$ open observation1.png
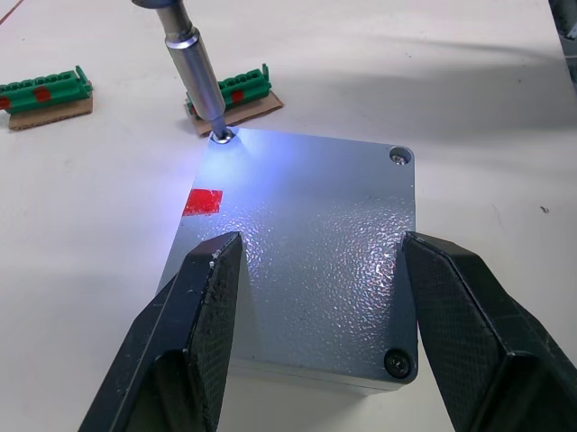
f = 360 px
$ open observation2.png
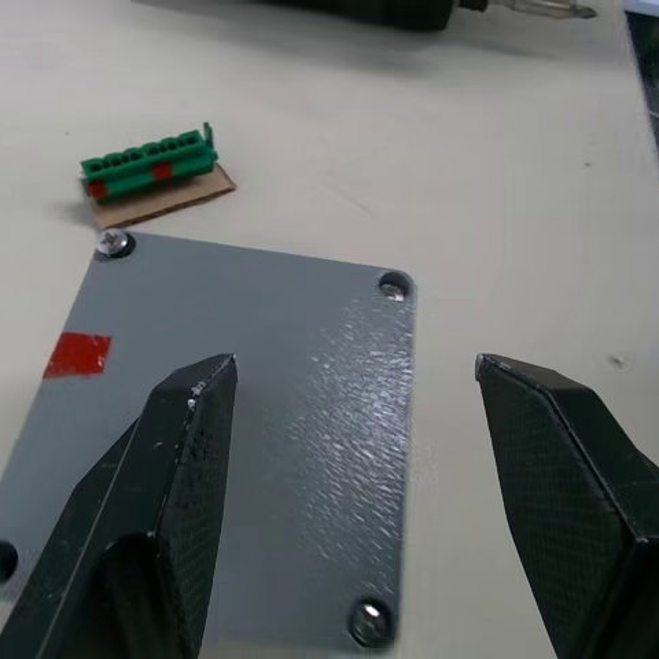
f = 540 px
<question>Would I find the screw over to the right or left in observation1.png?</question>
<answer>right</answer>
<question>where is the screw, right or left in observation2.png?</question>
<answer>left</answer>
